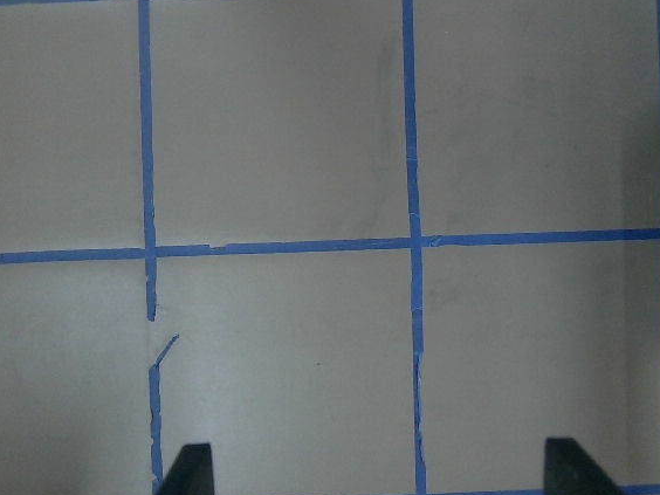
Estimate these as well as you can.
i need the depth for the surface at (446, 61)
about 50.2 cm
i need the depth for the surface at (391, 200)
about 50.3 cm
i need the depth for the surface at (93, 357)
about 50.6 cm
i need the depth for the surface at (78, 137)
about 50.6 cm
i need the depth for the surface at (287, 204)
about 50.4 cm
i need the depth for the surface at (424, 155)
about 50.2 cm
